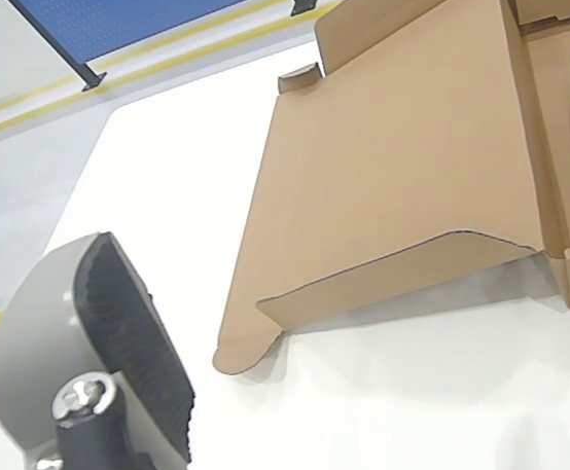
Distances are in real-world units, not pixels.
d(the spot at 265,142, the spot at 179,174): 5 inches
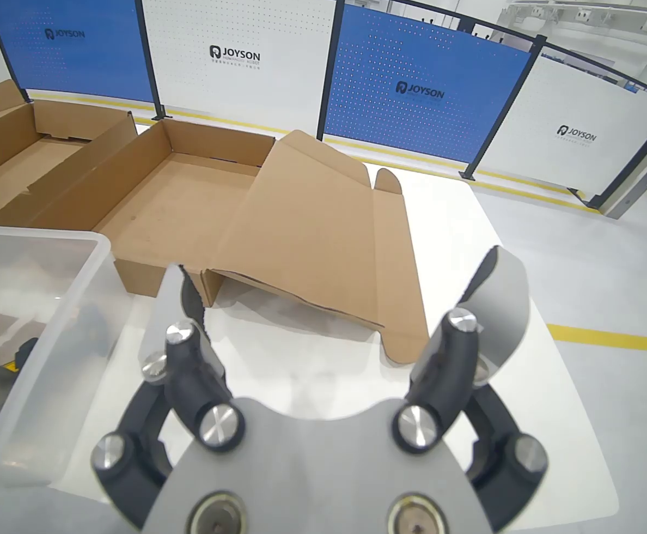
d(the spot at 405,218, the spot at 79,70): 129 inches
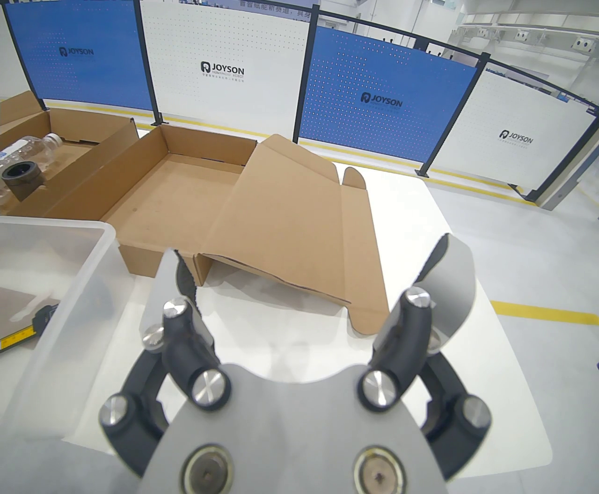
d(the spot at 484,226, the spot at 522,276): 20 inches
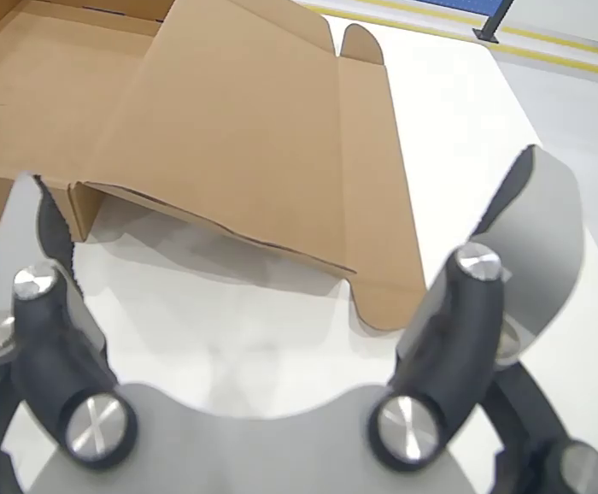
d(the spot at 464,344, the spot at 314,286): 10 inches
